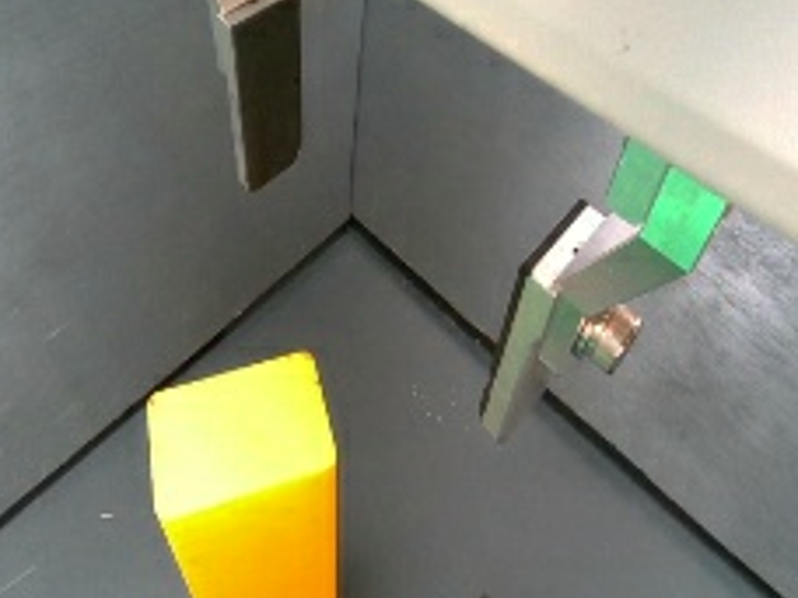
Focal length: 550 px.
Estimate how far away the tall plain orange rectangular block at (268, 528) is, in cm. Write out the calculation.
True span ~ 4.7 cm
Endpoints: (171, 550), (332, 515)
Apparent span = sqrt((332 - 171)**2 + (550 - 515)**2) = 165 px
Depth = focal length * true span / apparent span = 550 * 4.7 / 165 = 15.7 cm
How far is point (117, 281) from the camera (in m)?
0.322
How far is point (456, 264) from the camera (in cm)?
35.8
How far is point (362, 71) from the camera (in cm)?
38.2
